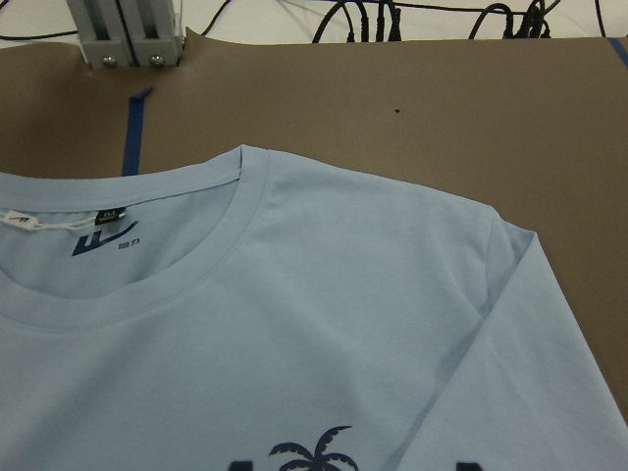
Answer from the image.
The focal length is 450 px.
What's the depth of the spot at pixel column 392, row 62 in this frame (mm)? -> 365mm
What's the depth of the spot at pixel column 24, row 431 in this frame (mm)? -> 210mm
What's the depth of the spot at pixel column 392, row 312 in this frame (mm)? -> 255mm
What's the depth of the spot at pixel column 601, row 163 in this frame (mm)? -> 326mm
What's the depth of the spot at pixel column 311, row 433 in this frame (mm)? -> 220mm
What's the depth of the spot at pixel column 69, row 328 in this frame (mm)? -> 236mm
